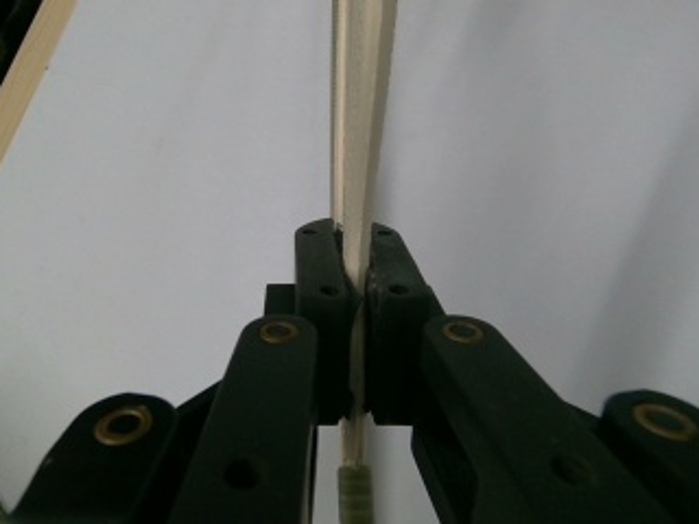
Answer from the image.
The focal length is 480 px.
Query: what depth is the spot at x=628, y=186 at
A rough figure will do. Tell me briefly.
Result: It's about 15 cm away.
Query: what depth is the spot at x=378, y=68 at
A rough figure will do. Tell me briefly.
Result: It's about 7 cm away.
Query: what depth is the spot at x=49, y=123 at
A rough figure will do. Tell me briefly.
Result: It's about 28 cm away.
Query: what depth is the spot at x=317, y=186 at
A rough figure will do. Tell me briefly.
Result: It's about 20 cm away.
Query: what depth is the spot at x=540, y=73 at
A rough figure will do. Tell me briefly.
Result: It's about 17 cm away.
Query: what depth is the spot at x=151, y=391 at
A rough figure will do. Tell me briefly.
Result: It's about 20 cm away.
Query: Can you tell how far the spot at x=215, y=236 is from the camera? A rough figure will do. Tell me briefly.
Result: Close to 21 cm.
